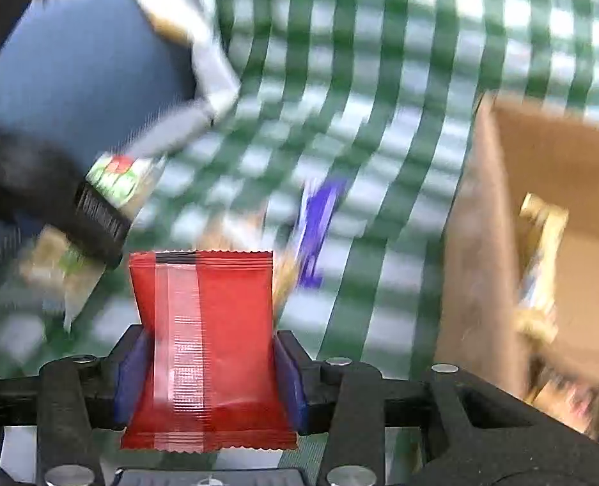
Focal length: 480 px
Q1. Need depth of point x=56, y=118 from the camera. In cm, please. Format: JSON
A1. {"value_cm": 33.9}

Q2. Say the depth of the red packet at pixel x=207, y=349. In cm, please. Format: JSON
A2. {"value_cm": 13.4}

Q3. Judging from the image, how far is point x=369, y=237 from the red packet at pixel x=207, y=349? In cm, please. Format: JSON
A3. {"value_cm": 28.0}

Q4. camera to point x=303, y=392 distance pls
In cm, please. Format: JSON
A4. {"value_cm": 9.6}

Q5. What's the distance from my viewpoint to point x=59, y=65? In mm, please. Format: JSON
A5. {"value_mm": 348}

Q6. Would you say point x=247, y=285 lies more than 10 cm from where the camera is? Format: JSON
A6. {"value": true}

